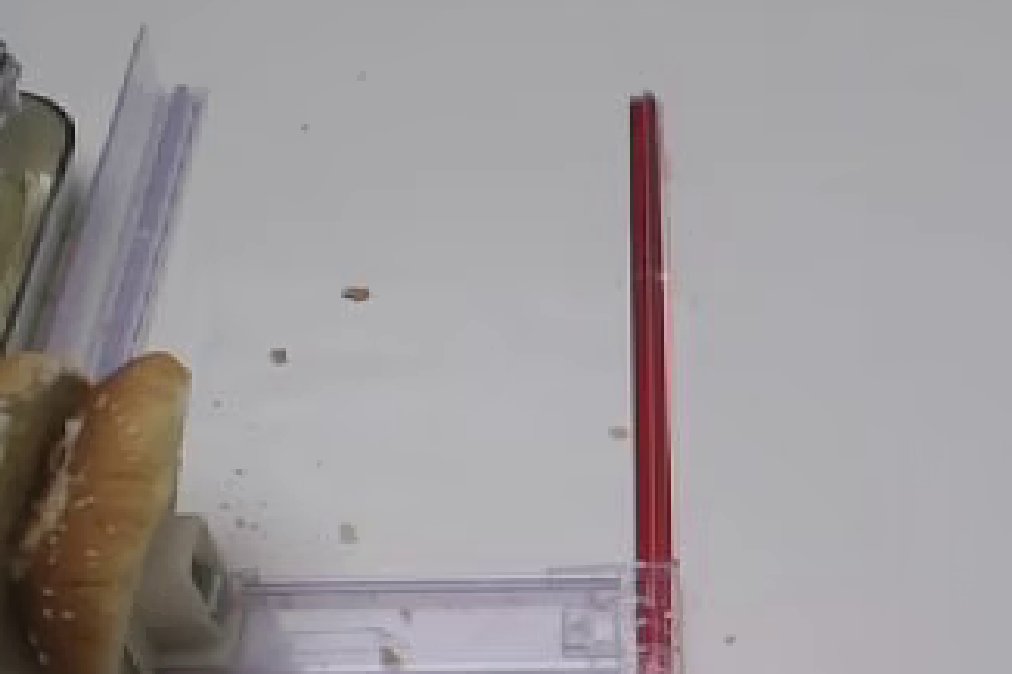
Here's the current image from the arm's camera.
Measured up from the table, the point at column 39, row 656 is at 5 cm.
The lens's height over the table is 34 cm.
